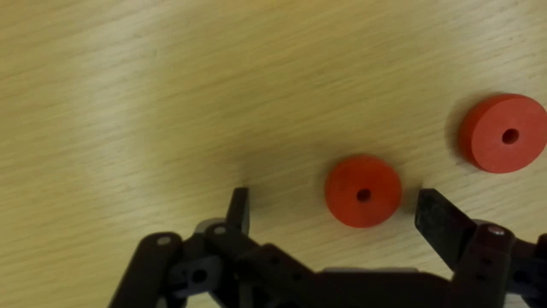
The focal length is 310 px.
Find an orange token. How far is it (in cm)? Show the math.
Position in the image: (363, 188)
Opposite edges: (336, 165), (388, 217)
Size in the image = √((388 − 336)² + (217 − 165)²) = 74 px
Real size ≈ 3.7 cm
Distance from the camera = focal length × real size / size in the image = 310 × 3.7 / 74 = 15.5 cm
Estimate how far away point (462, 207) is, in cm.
16.5
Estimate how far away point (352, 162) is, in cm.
15.0
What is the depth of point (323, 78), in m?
0.144
